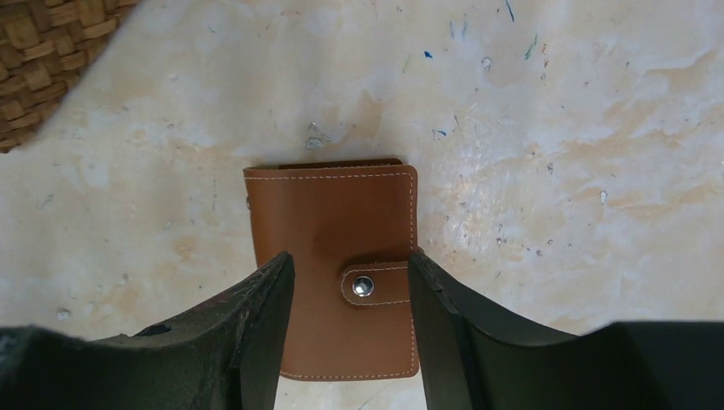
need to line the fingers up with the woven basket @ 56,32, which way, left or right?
Left
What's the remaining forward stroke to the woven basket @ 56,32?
5.6 cm
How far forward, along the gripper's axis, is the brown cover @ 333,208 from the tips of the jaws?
1.8 cm
